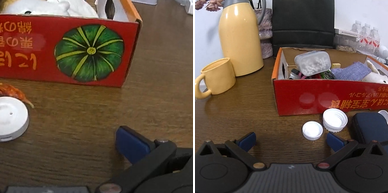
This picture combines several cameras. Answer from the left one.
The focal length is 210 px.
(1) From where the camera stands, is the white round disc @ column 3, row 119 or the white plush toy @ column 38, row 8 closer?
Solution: The nearer one is the white round disc.
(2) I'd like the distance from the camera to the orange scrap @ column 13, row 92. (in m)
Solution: 0.169 meters.
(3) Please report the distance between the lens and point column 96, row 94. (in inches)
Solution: I'd estimate 7.8 inches.
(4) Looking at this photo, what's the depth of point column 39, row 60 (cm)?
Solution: 17.9 centimeters from the camera.
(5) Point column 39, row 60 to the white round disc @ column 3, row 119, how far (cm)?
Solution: It's about 6.2 centimeters.
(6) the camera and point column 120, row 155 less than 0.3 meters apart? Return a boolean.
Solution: True
